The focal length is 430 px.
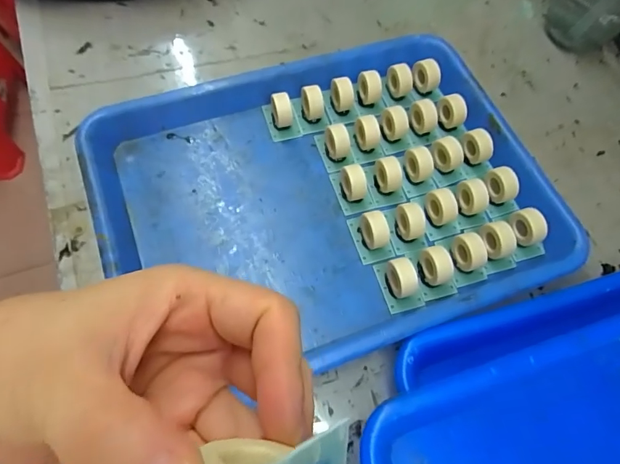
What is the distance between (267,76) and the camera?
36.5 cm

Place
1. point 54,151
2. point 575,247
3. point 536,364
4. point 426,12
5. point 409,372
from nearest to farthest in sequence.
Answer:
point 536,364 < point 409,372 < point 575,247 < point 54,151 < point 426,12

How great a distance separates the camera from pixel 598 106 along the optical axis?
1.356 ft

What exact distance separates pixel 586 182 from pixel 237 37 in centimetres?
34.8

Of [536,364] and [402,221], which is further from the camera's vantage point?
[402,221]

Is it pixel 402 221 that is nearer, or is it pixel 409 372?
pixel 409 372

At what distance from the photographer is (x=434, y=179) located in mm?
357

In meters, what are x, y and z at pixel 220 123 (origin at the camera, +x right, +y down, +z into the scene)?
(-0.077, -0.094, 0.372)

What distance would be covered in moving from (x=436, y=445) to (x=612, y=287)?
17.2 cm

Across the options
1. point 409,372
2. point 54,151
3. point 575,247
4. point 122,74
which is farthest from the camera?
point 122,74

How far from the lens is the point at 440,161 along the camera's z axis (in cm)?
35.6

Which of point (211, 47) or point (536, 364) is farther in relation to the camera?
point (211, 47)

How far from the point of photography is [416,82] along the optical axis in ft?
1.293

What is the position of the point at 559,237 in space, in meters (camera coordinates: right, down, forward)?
(0.186, 0.004, 0.323)

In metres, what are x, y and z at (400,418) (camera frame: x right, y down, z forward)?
(0.048, 0.099, 0.228)

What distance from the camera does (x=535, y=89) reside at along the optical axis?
0.421m

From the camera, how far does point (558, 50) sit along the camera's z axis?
1.453 feet

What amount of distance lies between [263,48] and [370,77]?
0.116m

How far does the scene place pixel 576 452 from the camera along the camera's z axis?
252 millimetres

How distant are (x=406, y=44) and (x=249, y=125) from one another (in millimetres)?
162

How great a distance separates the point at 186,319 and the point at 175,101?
265 millimetres

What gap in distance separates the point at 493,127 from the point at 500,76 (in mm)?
96

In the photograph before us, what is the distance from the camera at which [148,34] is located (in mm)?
415
